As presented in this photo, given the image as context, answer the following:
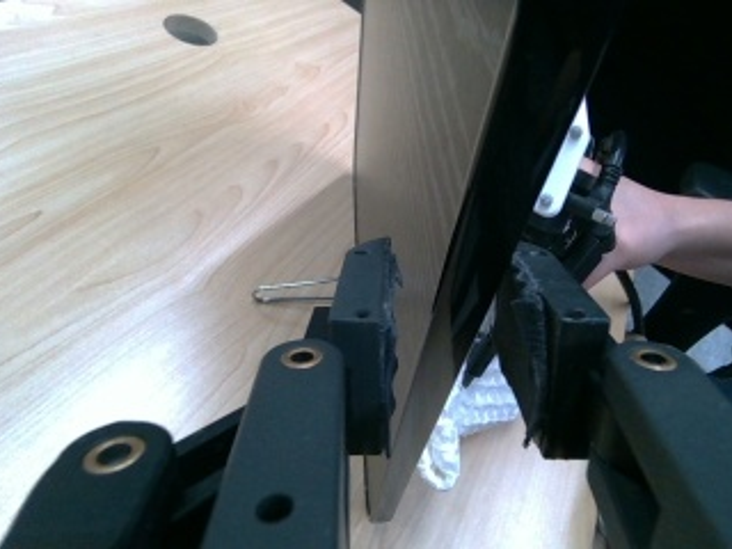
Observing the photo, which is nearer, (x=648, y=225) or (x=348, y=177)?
(x=648, y=225)

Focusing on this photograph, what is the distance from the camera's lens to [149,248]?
330mm

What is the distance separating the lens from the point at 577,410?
0.259ft

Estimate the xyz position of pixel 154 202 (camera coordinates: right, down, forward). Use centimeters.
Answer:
(-14.6, -5.0, 35.2)

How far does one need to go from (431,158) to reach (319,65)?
474 millimetres

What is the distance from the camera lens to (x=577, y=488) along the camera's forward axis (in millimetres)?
340

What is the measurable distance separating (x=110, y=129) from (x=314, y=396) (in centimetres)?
38.0

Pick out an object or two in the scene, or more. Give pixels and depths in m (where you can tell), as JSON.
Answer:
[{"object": "thin metal rod", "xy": [275, 289], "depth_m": 0.345}, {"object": "board", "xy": [426, 172]}]

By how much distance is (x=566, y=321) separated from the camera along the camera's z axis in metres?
0.075

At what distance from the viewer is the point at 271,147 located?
0.431 m

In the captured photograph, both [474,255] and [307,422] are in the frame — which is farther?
[474,255]

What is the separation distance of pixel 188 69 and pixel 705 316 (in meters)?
0.624

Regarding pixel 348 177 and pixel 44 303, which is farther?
pixel 348 177

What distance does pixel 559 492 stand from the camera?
33.3cm

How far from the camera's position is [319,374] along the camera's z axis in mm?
72

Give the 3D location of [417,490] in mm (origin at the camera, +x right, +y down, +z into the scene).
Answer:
(31, 131, 298)

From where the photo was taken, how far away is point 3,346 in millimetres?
264
